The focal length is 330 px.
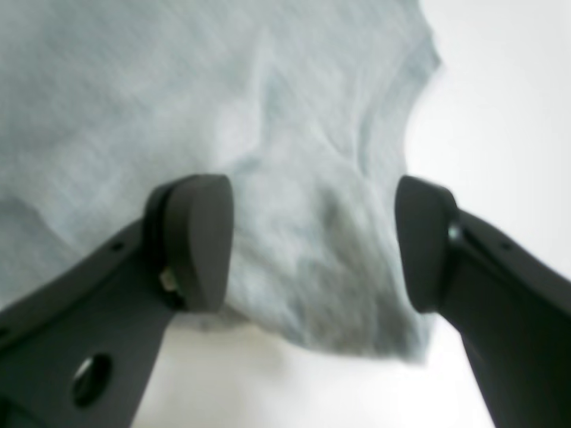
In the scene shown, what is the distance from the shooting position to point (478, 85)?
0.230 metres

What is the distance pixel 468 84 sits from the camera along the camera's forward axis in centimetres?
23.0

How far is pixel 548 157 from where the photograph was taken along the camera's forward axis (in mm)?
212

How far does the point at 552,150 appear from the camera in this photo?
213 mm

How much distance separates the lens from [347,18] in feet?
0.767

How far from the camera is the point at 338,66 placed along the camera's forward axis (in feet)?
0.724

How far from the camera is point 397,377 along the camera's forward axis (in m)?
0.175

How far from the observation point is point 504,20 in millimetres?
243

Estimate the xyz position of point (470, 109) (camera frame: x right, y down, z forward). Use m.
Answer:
(0.134, -0.076, 0.225)

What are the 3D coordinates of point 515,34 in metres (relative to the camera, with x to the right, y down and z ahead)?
(0.180, -0.141, 0.239)

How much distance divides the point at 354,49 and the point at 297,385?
0.220 meters

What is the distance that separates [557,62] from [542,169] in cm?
9.1

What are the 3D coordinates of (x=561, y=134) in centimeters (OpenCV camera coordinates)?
(19.6, -5.7, 21.6)

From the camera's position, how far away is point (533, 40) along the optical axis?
0.236m
